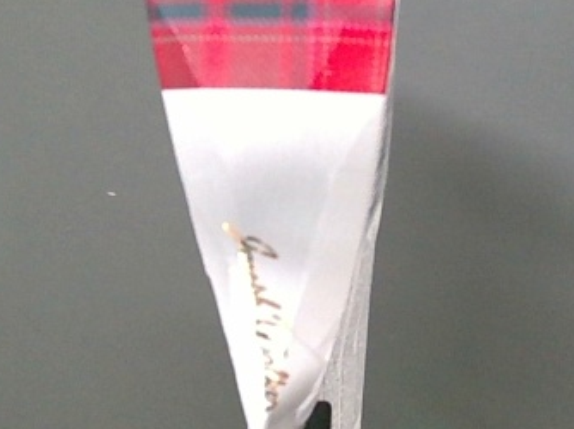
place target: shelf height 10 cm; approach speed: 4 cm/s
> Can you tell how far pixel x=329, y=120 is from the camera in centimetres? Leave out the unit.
12.9
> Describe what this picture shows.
A tapering white item with a red tartan band at the top and gold script lettering, seemingly in clear wrapping, is seen against a plain gray background.
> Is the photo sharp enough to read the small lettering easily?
No, the image is soft and grainy, so the lettering is hard to read.
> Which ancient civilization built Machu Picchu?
The Inca
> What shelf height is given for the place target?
10 cm
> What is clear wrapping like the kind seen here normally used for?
Protecting and packaging goods
